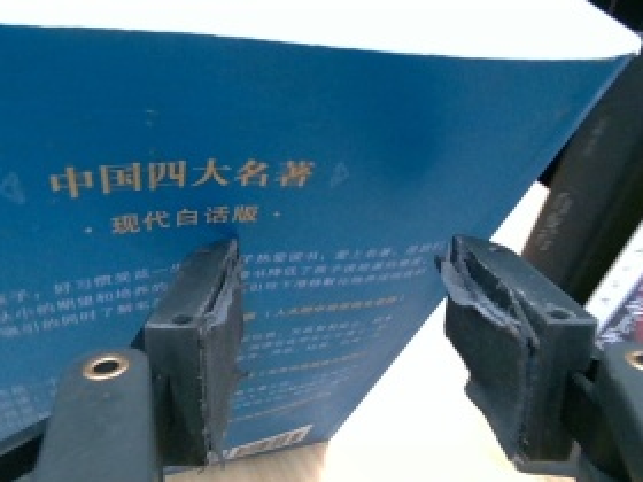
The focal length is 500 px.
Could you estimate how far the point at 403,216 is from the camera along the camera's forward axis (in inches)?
5.34

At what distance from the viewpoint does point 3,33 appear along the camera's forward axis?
0.07m

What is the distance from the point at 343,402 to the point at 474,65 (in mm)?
176

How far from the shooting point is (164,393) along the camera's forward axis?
0.07 meters

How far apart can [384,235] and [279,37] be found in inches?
2.69

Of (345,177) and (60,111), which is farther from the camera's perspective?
(345,177)

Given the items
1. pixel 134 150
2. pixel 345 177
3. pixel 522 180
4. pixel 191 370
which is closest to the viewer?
pixel 191 370

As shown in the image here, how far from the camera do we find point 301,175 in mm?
112

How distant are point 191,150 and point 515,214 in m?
0.47

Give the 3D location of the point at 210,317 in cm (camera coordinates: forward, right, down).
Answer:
(7.4, -1.7, 1.1)

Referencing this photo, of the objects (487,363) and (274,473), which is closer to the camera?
(487,363)

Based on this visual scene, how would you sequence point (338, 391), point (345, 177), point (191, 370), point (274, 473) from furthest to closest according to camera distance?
point (274, 473) → point (338, 391) → point (345, 177) → point (191, 370)

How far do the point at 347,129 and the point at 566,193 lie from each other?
0.625 ft

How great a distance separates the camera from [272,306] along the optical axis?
0.495ft

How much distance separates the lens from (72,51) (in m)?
0.08

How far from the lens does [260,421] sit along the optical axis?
221mm

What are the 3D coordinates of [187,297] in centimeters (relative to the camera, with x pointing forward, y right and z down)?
(7.7, -2.1, 0.9)

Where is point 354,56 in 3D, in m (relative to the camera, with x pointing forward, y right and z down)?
(0.093, 0.006, -0.034)

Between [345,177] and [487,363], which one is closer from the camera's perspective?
[487,363]

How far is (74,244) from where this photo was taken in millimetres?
107

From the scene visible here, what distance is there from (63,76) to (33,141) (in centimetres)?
1.4

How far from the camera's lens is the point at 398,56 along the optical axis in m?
0.10

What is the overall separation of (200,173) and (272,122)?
0.73 inches
